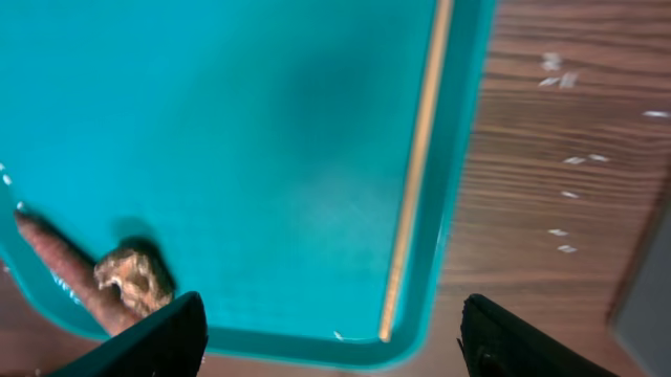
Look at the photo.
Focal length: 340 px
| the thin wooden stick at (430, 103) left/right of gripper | right |
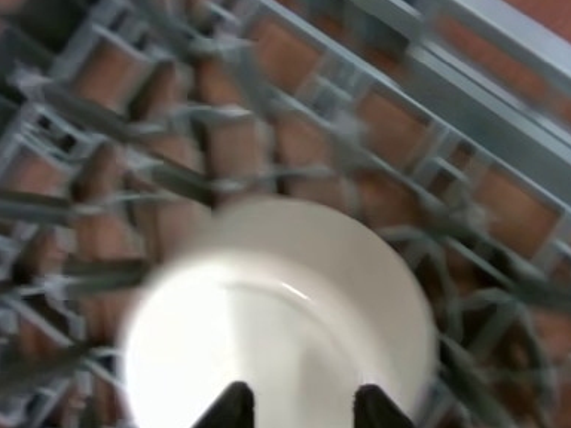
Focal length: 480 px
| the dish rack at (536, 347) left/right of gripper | right |
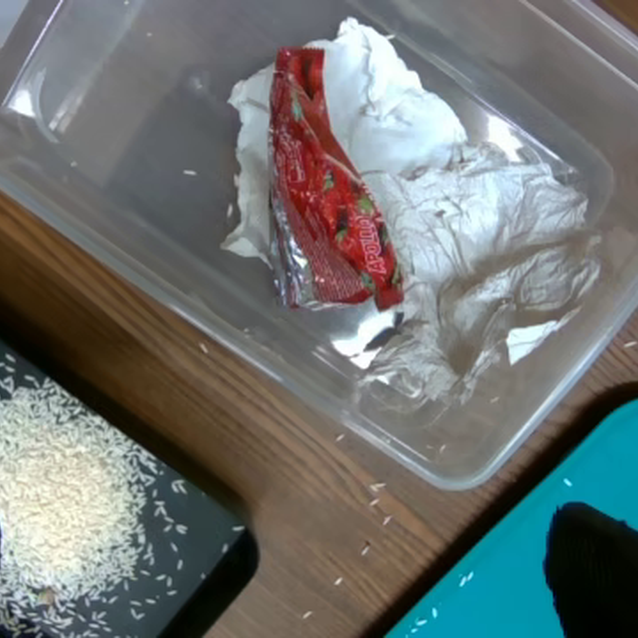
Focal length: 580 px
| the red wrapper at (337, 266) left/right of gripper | right |
